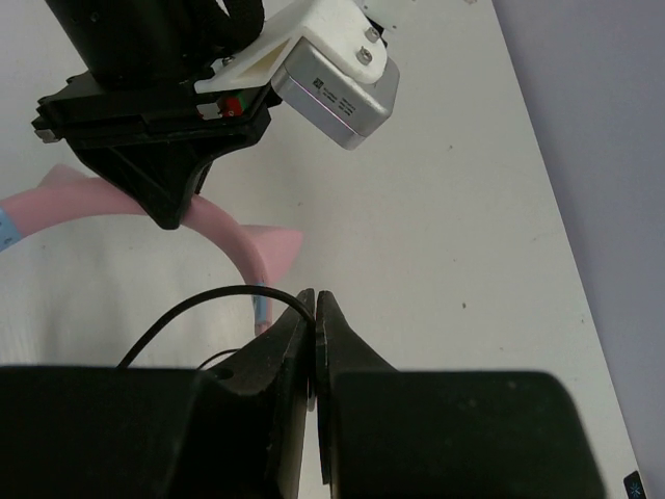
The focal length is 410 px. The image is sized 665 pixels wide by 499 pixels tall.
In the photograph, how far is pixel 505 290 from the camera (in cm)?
51.7

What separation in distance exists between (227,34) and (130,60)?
0.040m

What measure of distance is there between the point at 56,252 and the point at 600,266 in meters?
0.637

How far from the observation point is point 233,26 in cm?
16.8

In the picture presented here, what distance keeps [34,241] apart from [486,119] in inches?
21.69

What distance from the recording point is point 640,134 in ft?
1.582

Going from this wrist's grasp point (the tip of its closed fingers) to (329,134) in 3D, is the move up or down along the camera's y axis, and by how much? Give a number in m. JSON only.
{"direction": "up", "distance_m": 0.063}

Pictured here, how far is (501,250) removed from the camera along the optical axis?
52.9 cm

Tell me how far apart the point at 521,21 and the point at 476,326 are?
460mm

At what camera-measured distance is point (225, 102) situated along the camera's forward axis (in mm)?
161

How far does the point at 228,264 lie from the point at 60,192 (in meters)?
0.175

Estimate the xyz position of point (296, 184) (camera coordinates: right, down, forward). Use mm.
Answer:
(-39, -76, 437)

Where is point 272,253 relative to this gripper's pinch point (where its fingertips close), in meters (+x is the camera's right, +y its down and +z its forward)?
(-0.031, -0.018, 0.106)

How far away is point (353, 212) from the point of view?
1.499 ft

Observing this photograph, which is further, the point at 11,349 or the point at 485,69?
the point at 485,69

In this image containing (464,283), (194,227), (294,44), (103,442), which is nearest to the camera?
(103,442)

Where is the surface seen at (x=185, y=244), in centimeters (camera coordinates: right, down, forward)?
(-13.8, -1.0, 38.1)

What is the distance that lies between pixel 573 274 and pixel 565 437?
0.627 m

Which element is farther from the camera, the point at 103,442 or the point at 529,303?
the point at 529,303

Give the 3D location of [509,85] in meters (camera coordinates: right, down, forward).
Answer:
(0.264, -0.254, 0.603)

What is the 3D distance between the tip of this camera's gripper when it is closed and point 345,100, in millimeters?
73

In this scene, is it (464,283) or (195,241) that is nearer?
(195,241)

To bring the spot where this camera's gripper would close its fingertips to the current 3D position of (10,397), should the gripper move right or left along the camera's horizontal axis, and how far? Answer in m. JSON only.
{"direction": "left", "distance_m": 0.020}

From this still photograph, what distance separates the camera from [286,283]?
410 millimetres

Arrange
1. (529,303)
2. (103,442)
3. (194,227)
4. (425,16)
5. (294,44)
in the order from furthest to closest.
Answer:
(425,16) → (529,303) → (194,227) → (294,44) → (103,442)

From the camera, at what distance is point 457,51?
0.576 metres

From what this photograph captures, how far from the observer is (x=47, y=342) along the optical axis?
1.062ft
